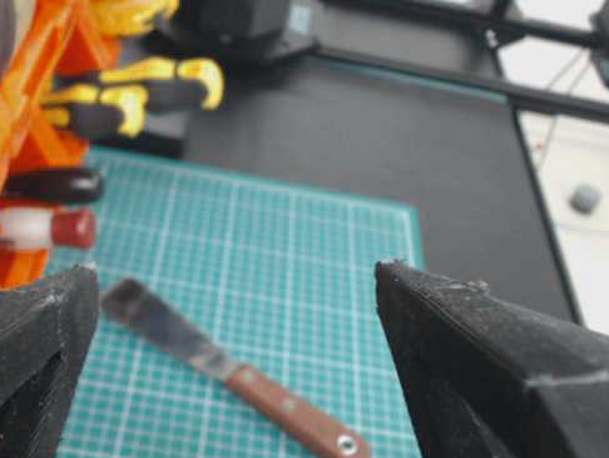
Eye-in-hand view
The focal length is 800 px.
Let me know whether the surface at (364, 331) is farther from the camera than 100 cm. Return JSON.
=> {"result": false}
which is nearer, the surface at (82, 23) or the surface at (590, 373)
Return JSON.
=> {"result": "surface at (590, 373)"}
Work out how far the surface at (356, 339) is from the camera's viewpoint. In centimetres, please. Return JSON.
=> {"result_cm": 57.9}
